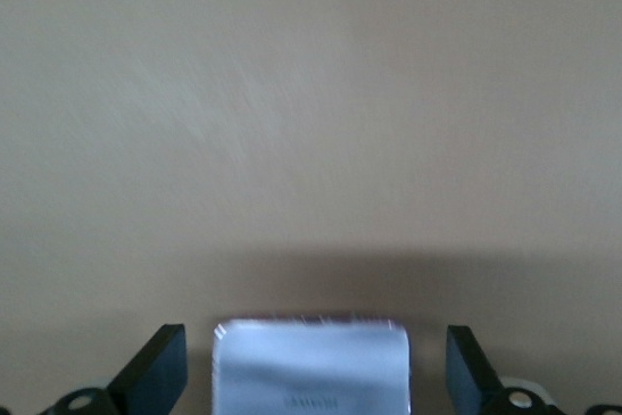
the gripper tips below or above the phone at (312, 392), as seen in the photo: above
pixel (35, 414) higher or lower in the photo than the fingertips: lower
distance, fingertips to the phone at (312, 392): 2.0 cm
